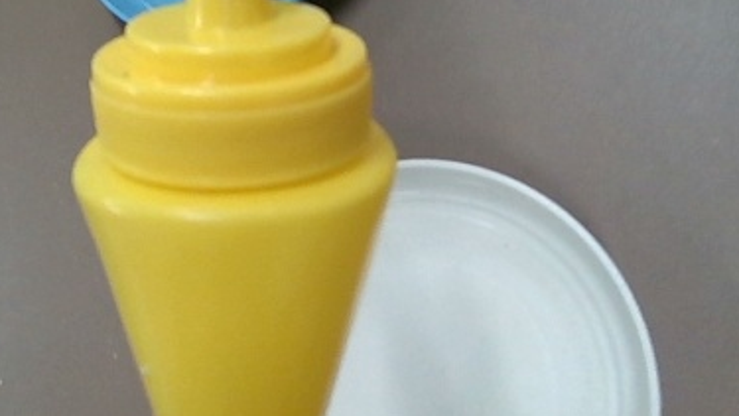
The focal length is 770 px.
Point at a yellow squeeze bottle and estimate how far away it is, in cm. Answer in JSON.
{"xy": [233, 180], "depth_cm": 9.2}
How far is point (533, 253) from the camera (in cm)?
31.3
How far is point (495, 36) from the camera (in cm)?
33.3
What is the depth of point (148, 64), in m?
0.093
